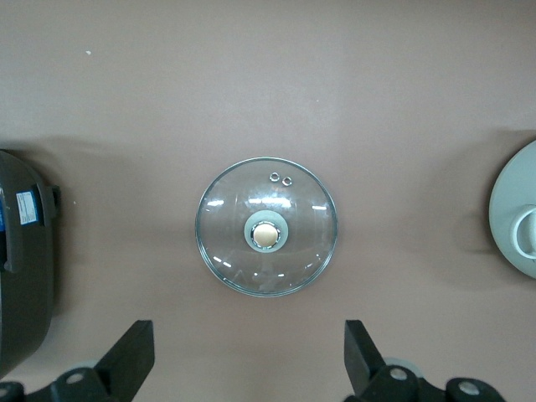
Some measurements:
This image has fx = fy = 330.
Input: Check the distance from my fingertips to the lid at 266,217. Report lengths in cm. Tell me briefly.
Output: The lid at 266,217 lies roughly 35.5 centimeters from the fingertips.
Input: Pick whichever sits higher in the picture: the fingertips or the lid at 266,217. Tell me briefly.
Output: In the picture, the lid at 266,217 appears higher than the fingertips.
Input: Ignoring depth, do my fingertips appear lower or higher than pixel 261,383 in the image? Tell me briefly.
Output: The fingertips are higher in the image.
